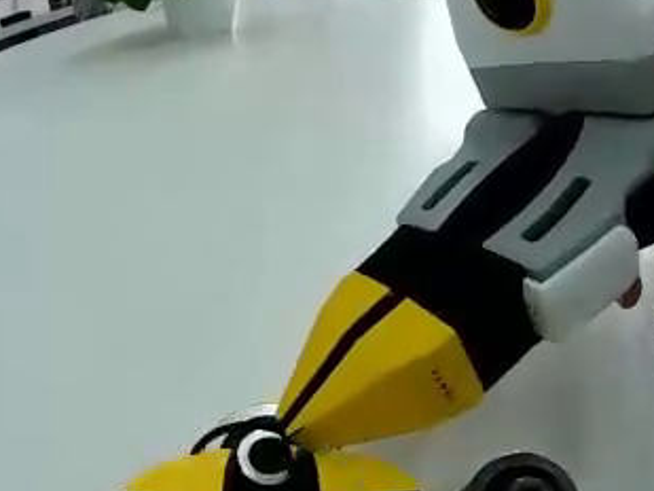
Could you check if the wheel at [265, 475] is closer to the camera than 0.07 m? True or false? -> False
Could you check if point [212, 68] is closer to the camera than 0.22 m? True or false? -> False
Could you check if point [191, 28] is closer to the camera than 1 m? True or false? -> True
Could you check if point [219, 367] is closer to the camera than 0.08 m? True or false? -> False
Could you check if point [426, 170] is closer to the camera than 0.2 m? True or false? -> False
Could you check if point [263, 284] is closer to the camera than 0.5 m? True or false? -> True
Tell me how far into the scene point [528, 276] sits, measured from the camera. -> 0.09 m
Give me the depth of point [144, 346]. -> 0.18 m
